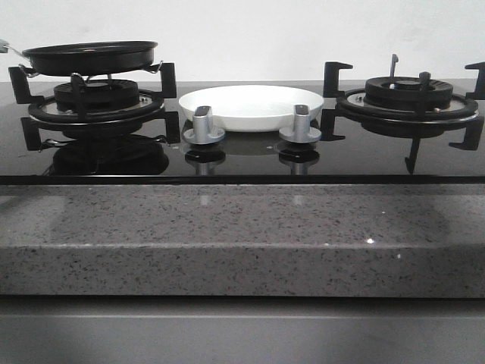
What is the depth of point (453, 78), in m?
0.775
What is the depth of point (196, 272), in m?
0.241
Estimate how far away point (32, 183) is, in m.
0.314
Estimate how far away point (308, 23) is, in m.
0.744
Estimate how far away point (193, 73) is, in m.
0.783
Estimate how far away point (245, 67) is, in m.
0.777
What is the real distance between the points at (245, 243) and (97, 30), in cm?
69.6
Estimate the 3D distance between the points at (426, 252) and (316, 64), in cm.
60.9
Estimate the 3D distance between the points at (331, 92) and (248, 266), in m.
0.367
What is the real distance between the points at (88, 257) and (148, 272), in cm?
3.9
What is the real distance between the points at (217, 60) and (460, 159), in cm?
58.4
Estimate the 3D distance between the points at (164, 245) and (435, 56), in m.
0.749
